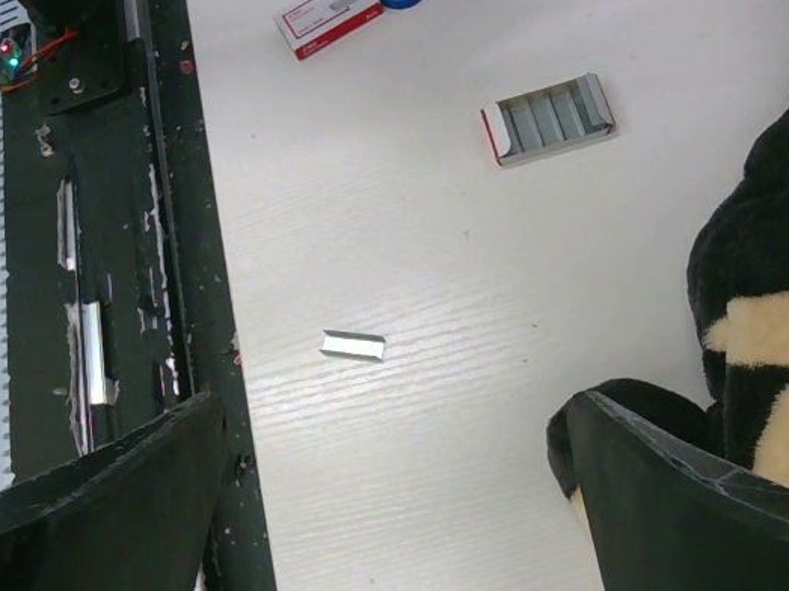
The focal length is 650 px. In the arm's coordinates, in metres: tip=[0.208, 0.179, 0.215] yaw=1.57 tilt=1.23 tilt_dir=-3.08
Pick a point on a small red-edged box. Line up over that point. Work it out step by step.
Small red-edged box: at (341, 8)
Spot straight below the gripper: (469, 490)
Offset right in the picture: about -0.074 m
Offset up in the picture: about 0.324 m
Picture right, in the arm's axes = (cos(yaw), sin(yaw)) = (cos(1.57), sin(1.57)) = (0.001, 1.000)
Picture up, in the arm's axes = (-sin(yaw), cos(yaw)) = (-1.000, 0.001)
Move = offset right * picture right + offset up * picture up = -0.074 * (0.001, 1.000) + 0.324 * (-1.000, 0.001) = (-0.324, -0.074) m
New position = tip + move = (0.208, 0.179) + (-0.324, -0.074) = (-0.116, 0.105) m
Length of the move = sqrt((-0.324)^2 + (-0.074)^2) = 0.332 m
Lined up before the move (within 0.02 m)? 0.332 >= 0.02, so no
